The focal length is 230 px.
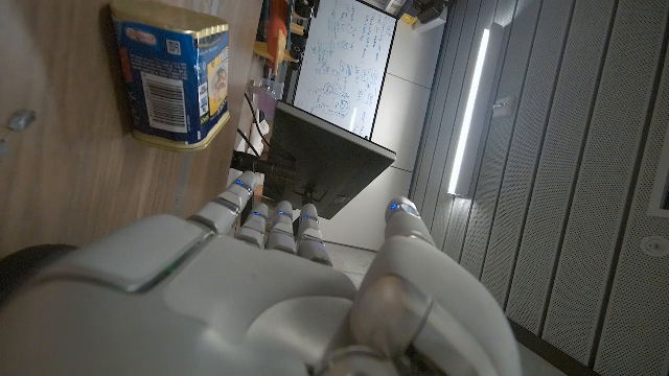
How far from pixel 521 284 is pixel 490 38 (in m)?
1.672

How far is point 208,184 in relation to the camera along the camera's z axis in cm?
41.5

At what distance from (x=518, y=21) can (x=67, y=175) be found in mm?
2489

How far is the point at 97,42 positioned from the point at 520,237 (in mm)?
1827

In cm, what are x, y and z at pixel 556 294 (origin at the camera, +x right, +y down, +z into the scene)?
(114.5, 46.9, 117.0)

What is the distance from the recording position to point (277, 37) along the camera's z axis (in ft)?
2.098

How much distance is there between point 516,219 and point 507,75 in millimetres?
999

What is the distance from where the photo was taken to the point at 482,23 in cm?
204.1

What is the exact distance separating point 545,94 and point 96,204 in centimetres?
202.9

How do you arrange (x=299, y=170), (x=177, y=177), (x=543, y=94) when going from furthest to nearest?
(x=543, y=94) → (x=299, y=170) → (x=177, y=177)

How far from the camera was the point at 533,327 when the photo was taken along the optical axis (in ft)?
4.052

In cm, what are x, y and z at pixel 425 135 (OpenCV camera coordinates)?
(103.1, -58.1, 248.8)

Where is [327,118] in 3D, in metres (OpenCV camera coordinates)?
(-0.021, -0.630, 2.098)

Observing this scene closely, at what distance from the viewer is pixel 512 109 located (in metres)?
1.612

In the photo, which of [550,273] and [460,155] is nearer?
[550,273]

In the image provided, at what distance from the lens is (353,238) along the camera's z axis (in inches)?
98.63

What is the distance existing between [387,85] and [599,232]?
6.417 feet

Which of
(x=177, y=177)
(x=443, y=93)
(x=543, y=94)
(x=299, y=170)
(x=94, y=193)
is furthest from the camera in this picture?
(x=443, y=93)

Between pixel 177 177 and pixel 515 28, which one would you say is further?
pixel 515 28

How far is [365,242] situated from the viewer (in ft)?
8.304

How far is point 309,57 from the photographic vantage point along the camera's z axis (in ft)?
6.656

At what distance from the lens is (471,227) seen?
1729 mm
